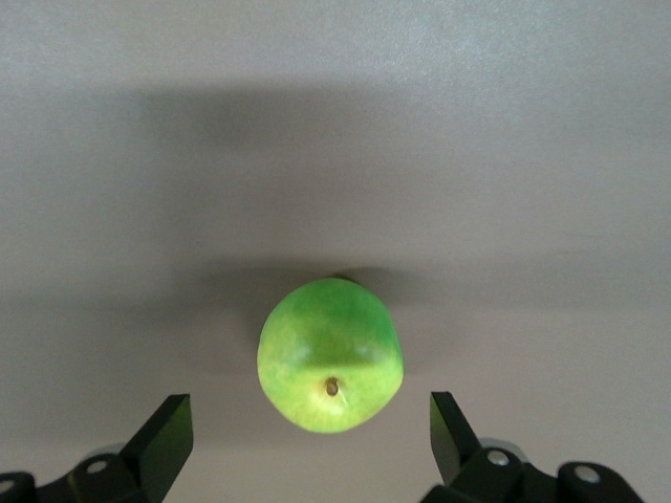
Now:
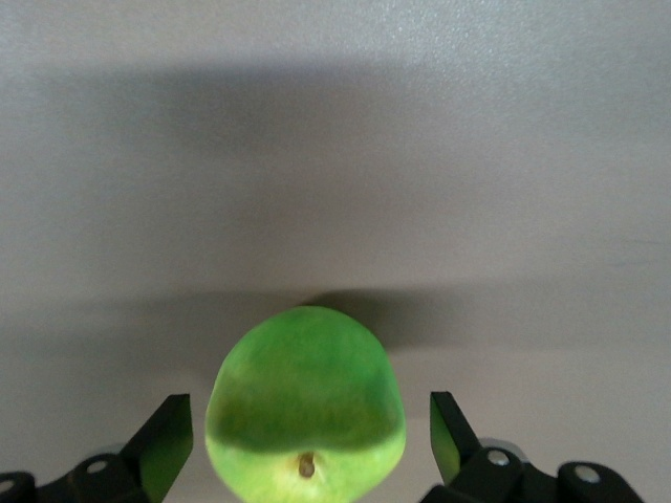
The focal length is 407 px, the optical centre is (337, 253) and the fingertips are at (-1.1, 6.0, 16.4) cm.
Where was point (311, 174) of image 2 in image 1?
[323, 170]
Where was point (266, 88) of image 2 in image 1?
[280, 102]
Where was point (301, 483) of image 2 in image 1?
[328, 400]
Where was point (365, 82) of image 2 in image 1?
[365, 96]
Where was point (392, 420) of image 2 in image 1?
[394, 356]
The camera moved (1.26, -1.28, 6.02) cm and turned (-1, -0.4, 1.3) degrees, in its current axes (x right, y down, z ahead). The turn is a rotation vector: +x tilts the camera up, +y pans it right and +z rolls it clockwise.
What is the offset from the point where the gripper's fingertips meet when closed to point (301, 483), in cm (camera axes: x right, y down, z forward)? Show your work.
In image 1: (328, 400)
Lens distortion: small
Without the rotation = (328, 400) rotated by (1, 0.4, -1.3) degrees = (334, 392)
Parallax in y = 392 - 483 = -91 px
Pixels from centre = 392 - 253 = 139 px
Depth = (focal length × move down - pixels from centre × move ahead) / parallax = (407 × (-1.28) - 139 × 6.02) / (-91) = (-520.96 - 836.78) / (-91) = -1357.74 / (-91) = 14.9 cm
Right of the camera = (x - centre x) × depth / focal length = (301 - 337) × 14.9 / 407 = -1.3 cm
Down from the camera = (y - centre y) × depth / focal length = (483 - 253) × 14.9 / 407 = 8.4 cm
From the fingertips = (right, down, depth) - fingertips = (-1.3, 8.4, 14.9) - (-1.1, 6.0, 16.4) = (-0.2, 2.4, -1.5) cm
Between the fingers? no
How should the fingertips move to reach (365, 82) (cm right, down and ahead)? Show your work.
In image 1: (365, 96)
Lens distortion: small
Without the rotation = (365, 96) rotated by (1, 0.4, -1.3) degrees = (364, 87)
Parallax in y = 87 - 82 = 5 px, too small to triangulate
Depth ≈ 15.3 cm
Right of the camera = (x - centre x) × depth / focal length = (365 - 337) × 15.3 / 407 = 1.1 cm
Down from the camera = (y - centre y) × depth / focal length = (82 - 253) × 15.3 / 407 = -6.4 cm
From the fingertips = (right, down, depth) - fingertips = (1.1, -6.4, 15.3) - (-1.1, 6.0, 16.4) = (2.2, -12.4, -1.1) cm
Between the fingers? no
